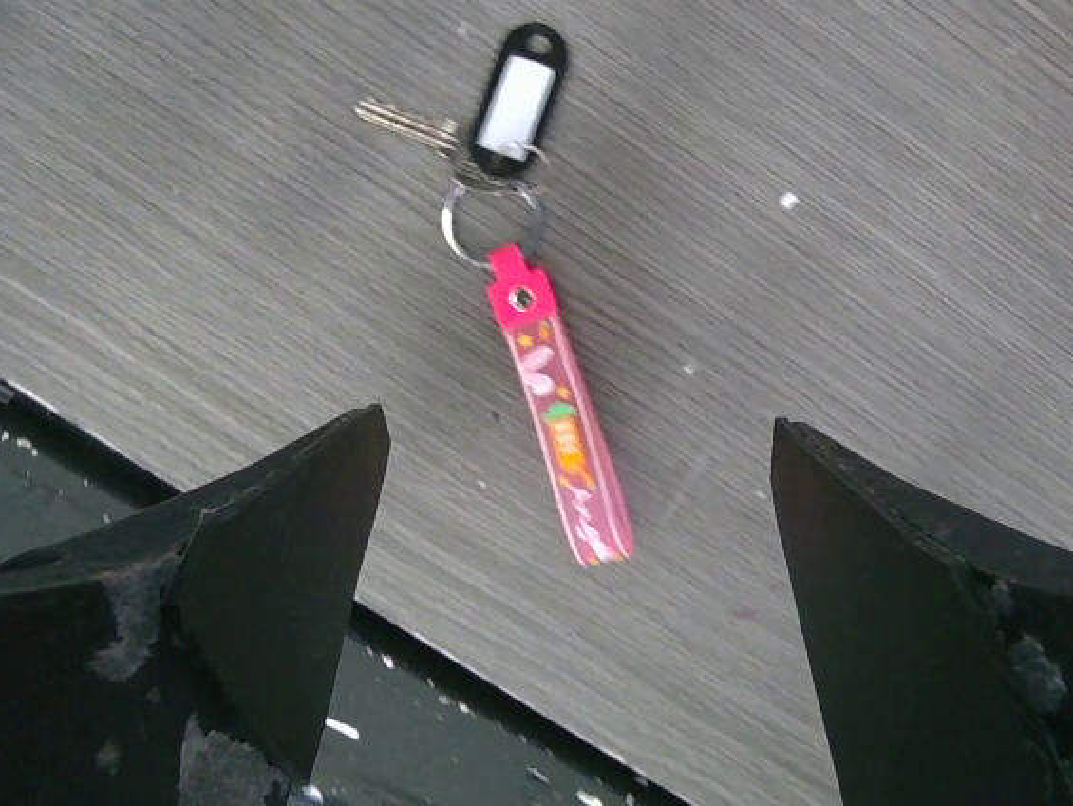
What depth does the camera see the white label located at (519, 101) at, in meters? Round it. 0.22 m.
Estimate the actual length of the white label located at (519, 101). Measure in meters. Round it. 0.03 m.
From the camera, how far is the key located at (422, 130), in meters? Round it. 0.23 m.
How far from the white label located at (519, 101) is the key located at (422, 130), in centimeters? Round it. 3 cm.
